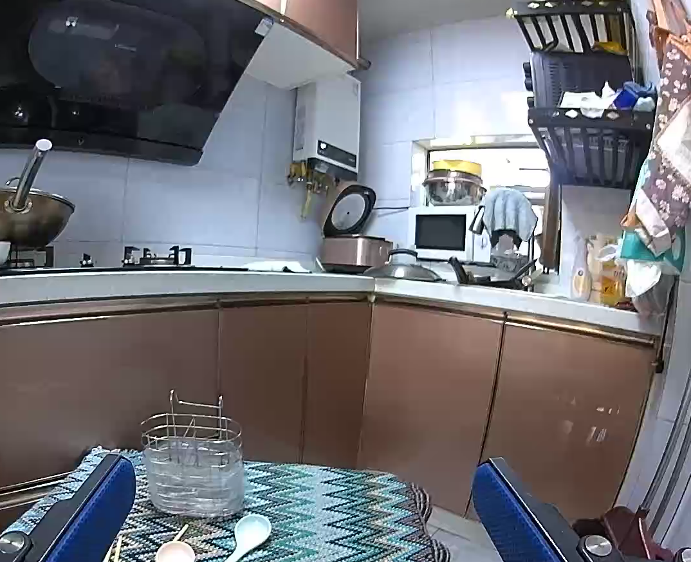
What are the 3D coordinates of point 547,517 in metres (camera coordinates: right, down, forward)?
(0.053, 0.056, 0.077)

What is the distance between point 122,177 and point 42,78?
1.659 ft

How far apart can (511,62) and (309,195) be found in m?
1.188

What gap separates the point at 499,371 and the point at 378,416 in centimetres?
45.4

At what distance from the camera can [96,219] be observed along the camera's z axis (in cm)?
107.8

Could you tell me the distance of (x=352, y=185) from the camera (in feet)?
5.779

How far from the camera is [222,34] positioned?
1.002m

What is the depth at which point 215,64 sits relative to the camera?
106.4cm

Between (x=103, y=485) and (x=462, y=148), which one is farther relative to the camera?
(x=462, y=148)

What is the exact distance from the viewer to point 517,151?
1.634 metres

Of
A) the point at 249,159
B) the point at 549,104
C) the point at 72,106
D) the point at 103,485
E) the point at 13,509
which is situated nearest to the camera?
the point at 103,485

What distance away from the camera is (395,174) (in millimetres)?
1908

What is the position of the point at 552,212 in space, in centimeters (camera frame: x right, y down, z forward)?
(82.5, -29.8, 141.8)

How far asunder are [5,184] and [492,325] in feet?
4.835

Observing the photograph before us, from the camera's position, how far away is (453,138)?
1.742m

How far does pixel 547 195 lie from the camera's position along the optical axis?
142.5 cm

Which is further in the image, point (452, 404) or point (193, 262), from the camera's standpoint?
point (193, 262)
